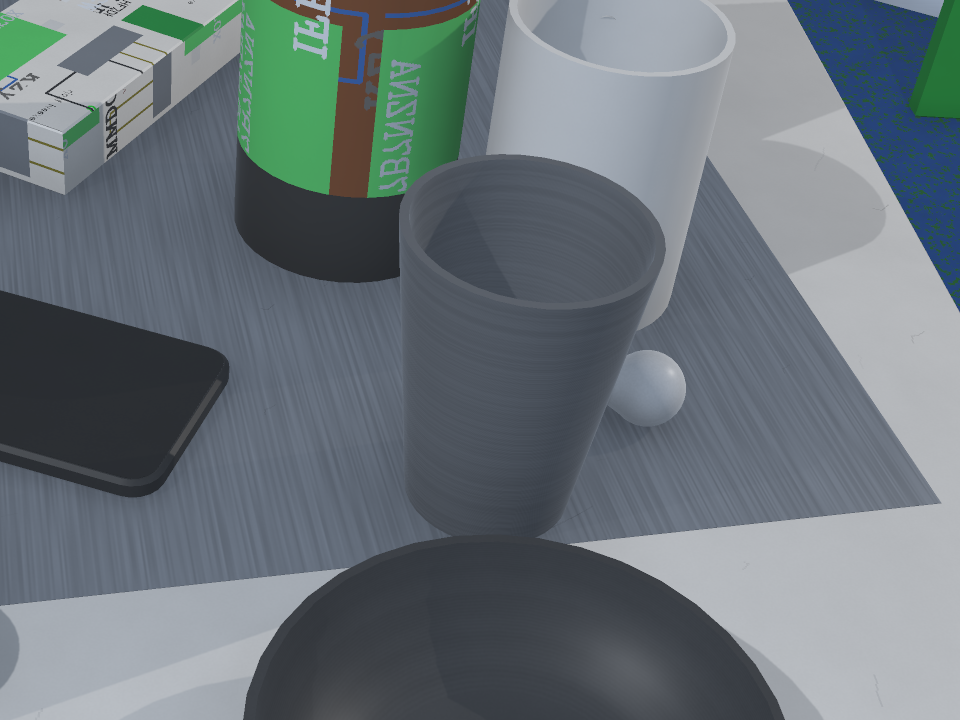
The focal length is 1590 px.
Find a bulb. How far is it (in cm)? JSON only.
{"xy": [648, 388], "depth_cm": 56.0}
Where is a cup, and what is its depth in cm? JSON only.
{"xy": [508, 359], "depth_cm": 46.0}
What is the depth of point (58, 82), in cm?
65.2
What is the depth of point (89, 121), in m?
0.640
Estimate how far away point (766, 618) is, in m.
0.512
